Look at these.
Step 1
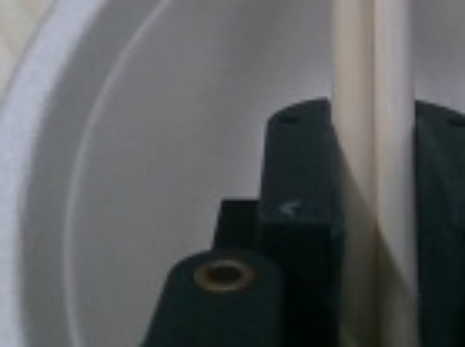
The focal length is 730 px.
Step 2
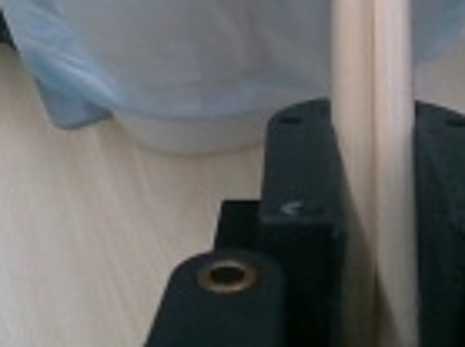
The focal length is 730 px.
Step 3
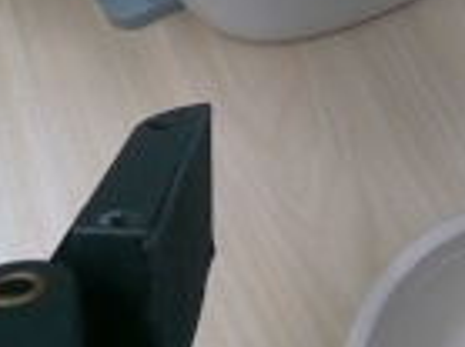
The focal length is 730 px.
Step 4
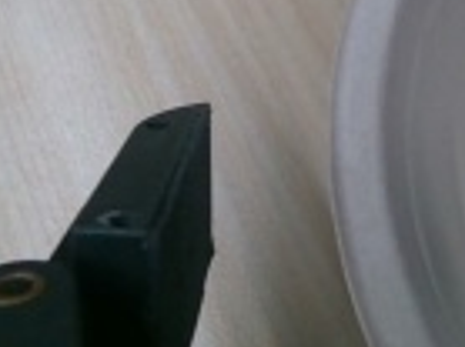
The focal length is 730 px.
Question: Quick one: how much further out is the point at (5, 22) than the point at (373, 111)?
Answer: Taking the point at (373, 111) as the reference, the point at (5, 22) is farther away by 59 millimeters.

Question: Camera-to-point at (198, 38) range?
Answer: The distance from the camera to the point at (198, 38) comes out to 146 millimeters.

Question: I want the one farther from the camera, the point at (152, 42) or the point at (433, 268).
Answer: Comparing the point at (152, 42) with the point at (433, 268), the object at greater depth is the point at (152, 42).

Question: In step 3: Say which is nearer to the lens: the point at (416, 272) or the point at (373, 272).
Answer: Of the two, the point at (416, 272) and the point at (373, 272), the one nearest the camera is the point at (416, 272).

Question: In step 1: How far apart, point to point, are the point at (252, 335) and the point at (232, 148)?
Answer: Going straight from the point at (252, 335) to the point at (232, 148) covers 67 millimeters.

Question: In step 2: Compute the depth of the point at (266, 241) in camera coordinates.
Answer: The distance from the camera to the point at (266, 241) is 76 millimeters.

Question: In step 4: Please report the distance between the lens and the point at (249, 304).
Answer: The distance from the camera to the point at (249, 304) comes out to 134 millimeters.

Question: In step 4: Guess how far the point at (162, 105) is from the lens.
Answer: From where the picture was taken, the point at (162, 105) is about 144 millimeters away.

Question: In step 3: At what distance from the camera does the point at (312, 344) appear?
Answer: The camera sees the point at (312, 344) at a depth of 269 millimeters.

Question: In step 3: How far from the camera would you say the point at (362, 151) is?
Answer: The point at (362, 151) appears at a camera distance of 296 millimeters.

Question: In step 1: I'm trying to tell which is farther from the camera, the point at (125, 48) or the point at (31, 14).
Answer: Between the point at (125, 48) and the point at (31, 14), the object deeper in the scene is the point at (31, 14).

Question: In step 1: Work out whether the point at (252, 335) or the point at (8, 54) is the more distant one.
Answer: For the point at (252, 335) versus the point at (8, 54), the deeper object is the point at (8, 54).

